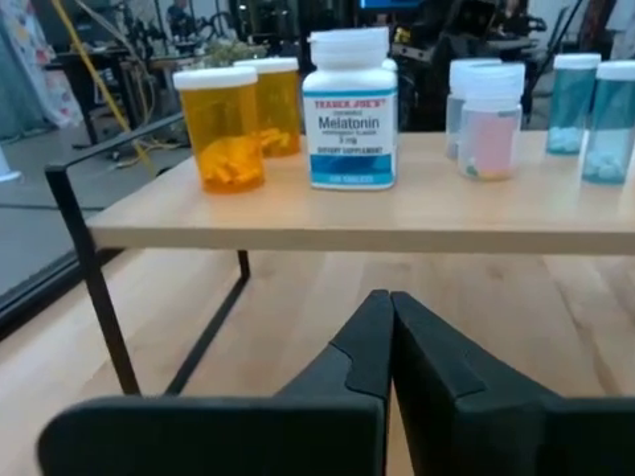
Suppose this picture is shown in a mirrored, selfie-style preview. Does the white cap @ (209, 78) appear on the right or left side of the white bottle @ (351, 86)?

right

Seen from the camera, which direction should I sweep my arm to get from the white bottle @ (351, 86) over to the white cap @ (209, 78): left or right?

left

